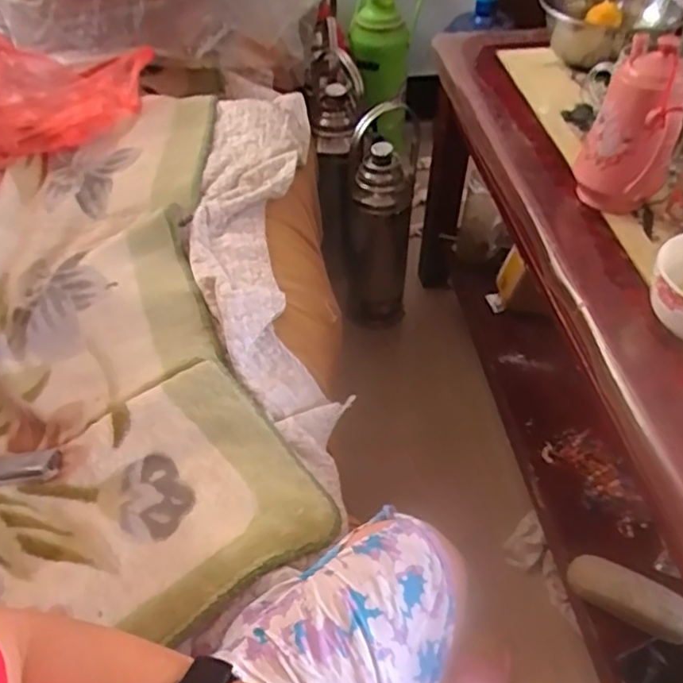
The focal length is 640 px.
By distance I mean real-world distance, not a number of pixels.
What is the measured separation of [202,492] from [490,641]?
57.9 cm

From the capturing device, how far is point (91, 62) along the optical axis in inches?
42.37

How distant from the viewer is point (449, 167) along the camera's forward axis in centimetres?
130.6

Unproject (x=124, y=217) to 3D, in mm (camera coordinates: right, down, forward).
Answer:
(-294, -162, 880)

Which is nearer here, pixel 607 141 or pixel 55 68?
pixel 607 141

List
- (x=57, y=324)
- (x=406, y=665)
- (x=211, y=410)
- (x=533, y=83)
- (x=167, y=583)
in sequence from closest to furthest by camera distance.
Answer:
(x=406, y=665) < (x=167, y=583) < (x=211, y=410) < (x=57, y=324) < (x=533, y=83)

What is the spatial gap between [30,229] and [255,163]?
0.32 metres

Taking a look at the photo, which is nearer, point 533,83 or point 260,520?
point 260,520

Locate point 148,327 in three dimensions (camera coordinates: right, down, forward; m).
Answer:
(-0.220, -0.013, 0.725)

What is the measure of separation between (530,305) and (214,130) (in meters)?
0.62

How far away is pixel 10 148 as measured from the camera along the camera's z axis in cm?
97.0

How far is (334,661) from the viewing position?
45.1cm

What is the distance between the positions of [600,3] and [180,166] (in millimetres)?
737

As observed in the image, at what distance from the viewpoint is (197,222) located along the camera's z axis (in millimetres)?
861

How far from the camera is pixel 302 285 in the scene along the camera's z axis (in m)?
0.83

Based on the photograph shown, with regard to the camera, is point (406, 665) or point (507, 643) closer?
point (406, 665)

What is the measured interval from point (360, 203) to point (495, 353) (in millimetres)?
369

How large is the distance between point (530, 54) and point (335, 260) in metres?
0.51

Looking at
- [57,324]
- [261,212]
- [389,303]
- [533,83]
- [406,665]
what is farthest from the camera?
[389,303]

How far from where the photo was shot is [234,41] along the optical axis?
116.5 cm

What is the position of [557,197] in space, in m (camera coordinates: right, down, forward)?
(0.272, -0.176, 0.862)

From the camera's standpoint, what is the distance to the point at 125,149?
0.95 m

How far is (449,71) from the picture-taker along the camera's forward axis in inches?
46.46
